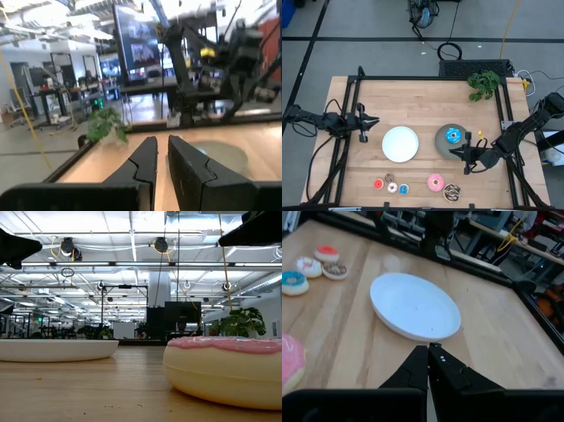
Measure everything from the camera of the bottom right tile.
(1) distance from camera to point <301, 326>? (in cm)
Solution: 25.6
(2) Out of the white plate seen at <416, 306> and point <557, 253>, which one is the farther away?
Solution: point <557, 253>
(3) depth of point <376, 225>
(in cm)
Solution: 53.5
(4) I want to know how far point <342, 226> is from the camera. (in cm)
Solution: 51.8
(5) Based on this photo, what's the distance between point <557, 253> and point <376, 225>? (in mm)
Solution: 2709
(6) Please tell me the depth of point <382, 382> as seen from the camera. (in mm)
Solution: 249
